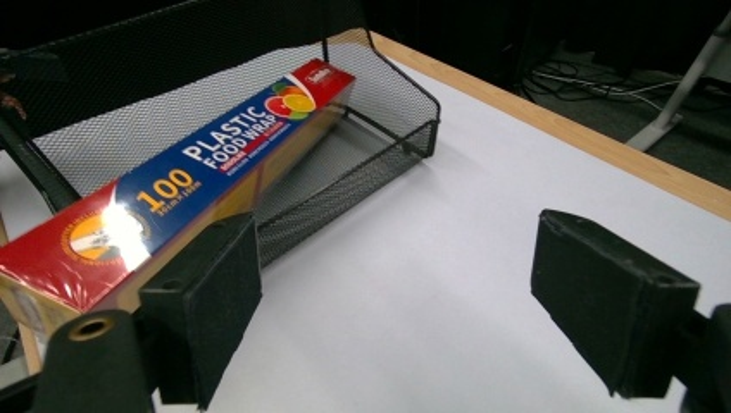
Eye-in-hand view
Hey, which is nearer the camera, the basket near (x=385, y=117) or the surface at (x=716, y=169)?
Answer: The basket near (x=385, y=117).
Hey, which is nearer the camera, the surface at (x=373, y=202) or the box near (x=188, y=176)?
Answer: The box near (x=188, y=176).
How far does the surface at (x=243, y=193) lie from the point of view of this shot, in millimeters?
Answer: 259 millimeters.
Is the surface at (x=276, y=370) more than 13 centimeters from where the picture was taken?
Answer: Yep.
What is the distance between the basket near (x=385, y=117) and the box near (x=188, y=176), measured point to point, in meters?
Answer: 0.237 meters.
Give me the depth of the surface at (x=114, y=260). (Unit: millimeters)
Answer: 182 millimeters.
